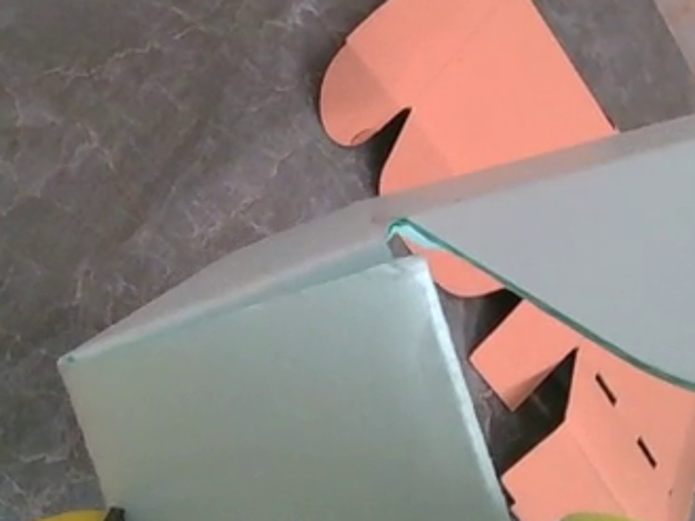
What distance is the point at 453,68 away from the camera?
39.4 centimetres

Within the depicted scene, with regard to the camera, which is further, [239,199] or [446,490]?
[239,199]

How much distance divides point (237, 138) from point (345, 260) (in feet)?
0.81

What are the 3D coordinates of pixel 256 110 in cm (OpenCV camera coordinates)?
(-3.7, -6.1, 33.4)

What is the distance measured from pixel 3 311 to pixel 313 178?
0.14 metres

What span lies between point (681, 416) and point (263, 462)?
1.404 ft

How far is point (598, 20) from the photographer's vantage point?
0.56 m

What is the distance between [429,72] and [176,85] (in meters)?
0.13

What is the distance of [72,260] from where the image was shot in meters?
0.27

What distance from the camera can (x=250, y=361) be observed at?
0.286 feet

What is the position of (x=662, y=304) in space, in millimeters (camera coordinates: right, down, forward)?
(30, 4, 81)

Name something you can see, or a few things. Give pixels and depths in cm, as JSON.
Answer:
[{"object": "orange sheet", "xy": [476, 49], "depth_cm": 41.1}, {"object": "box", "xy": [296, 515], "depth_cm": 8.7}]

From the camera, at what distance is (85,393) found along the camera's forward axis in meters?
0.09

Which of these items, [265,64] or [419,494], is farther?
[265,64]

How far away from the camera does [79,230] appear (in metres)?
0.27

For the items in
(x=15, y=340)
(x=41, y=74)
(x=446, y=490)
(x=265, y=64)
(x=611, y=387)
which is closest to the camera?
(x=446, y=490)

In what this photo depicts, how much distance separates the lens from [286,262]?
3.69 inches

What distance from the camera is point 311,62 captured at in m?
0.36
